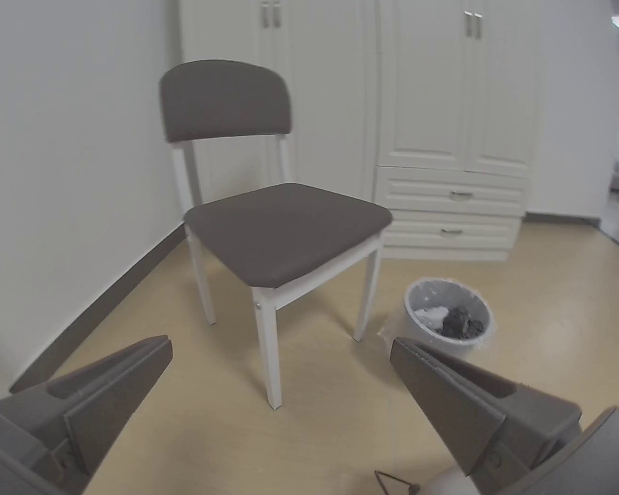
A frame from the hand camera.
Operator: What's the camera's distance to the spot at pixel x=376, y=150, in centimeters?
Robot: Depth: 92.0 centimeters.
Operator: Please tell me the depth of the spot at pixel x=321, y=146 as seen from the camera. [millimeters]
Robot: 927 millimeters, roughly.
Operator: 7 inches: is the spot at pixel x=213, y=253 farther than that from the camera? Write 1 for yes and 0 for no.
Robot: 1
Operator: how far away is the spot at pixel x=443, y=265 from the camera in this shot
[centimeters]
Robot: The camera is 113.2 centimeters from the spot at pixel x=443, y=265.
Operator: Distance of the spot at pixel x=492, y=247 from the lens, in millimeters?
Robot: The depth is 1095 millimeters.
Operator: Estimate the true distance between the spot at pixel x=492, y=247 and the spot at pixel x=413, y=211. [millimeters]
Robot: I'd say 500 millimeters.
